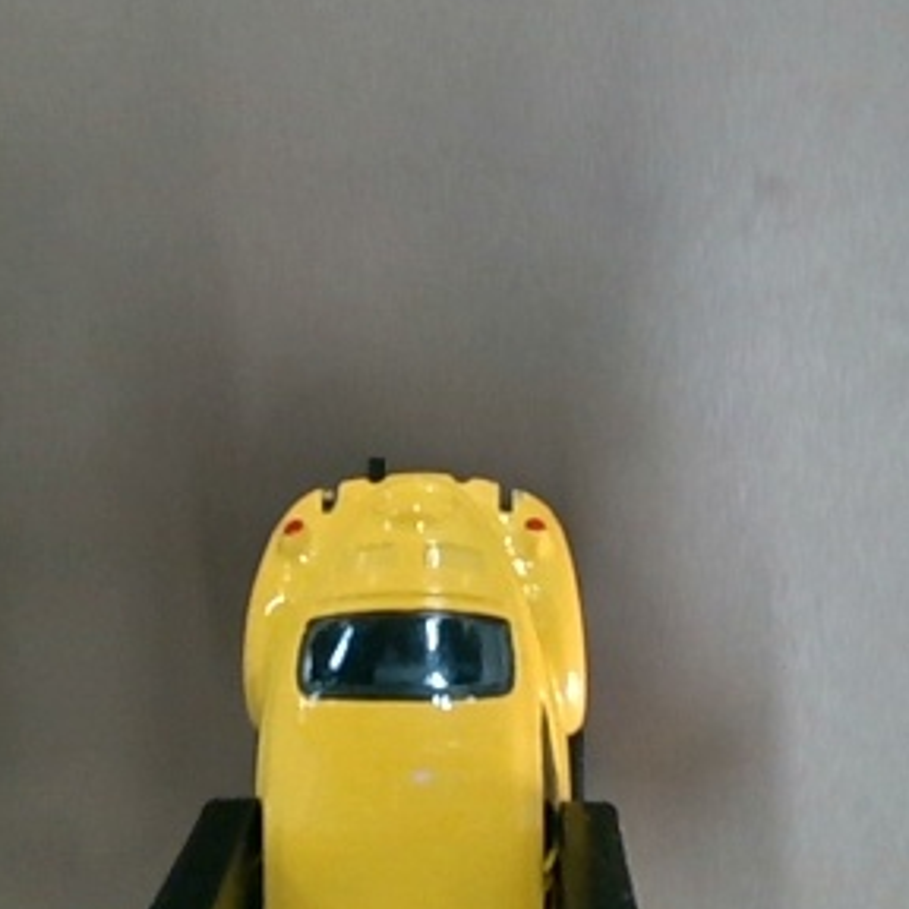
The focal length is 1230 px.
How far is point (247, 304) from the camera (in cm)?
18.0
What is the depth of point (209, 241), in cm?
18.1
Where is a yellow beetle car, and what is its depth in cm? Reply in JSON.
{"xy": [415, 645], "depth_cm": 15.0}
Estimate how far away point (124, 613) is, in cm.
18.2
